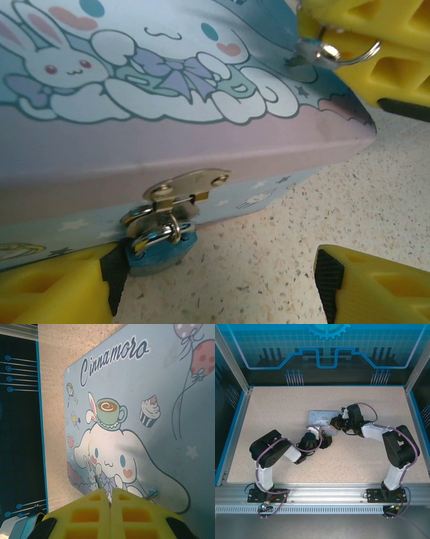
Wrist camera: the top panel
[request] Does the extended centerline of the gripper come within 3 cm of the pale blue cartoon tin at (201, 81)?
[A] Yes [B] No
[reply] B
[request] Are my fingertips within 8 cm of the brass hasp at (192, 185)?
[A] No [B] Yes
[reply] B
